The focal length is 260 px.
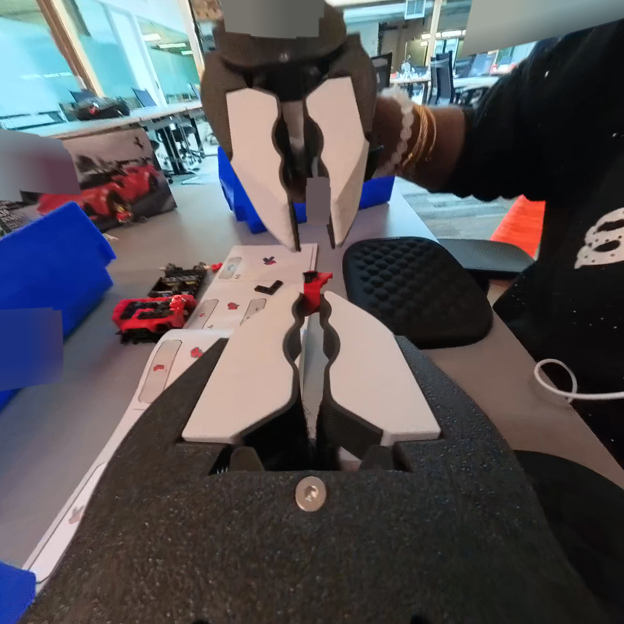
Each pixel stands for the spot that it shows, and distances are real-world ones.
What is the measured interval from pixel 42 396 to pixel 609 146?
18.38 inches

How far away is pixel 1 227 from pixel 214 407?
59.8 cm

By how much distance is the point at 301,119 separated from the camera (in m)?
0.163

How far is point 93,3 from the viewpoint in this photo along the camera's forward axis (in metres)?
4.484

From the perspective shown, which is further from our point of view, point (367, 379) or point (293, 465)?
point (293, 465)

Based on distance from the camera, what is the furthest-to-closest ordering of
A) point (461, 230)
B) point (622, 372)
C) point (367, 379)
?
point (461, 230), point (622, 372), point (367, 379)

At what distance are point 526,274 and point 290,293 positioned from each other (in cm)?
26.8

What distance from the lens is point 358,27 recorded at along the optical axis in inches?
193.42

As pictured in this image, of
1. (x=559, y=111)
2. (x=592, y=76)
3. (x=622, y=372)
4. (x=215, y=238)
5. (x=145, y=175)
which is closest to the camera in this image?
(x=622, y=372)

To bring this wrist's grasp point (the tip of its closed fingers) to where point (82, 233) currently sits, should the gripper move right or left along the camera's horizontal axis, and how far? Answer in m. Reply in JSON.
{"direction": "left", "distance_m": 0.244}

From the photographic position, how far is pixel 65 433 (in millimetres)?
190

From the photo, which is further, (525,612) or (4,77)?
(4,77)

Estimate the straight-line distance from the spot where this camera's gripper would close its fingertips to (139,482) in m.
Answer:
0.106

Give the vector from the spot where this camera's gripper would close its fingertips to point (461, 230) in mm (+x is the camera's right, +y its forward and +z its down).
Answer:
(1048, 1693, -565)

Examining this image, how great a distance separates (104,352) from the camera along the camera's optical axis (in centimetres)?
25.0

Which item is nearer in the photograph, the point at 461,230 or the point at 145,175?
the point at 145,175

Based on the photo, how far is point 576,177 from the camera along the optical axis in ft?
0.674

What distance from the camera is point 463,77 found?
3970 millimetres

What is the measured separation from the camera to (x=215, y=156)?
452.0 centimetres

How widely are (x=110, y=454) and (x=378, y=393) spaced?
0.651ft

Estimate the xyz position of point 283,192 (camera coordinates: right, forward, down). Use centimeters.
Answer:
(-1.4, 12.3, -5.6)

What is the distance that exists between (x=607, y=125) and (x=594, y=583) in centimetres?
26.7

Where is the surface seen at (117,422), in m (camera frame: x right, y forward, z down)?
(-0.144, 0.193, 0.082)

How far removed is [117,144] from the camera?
18.08 inches

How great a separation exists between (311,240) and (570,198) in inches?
11.06

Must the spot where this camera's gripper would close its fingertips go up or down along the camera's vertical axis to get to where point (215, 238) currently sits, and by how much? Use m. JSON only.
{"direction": "up", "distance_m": 0.112}

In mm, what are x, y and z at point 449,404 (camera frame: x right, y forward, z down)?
(37, 71, 25)
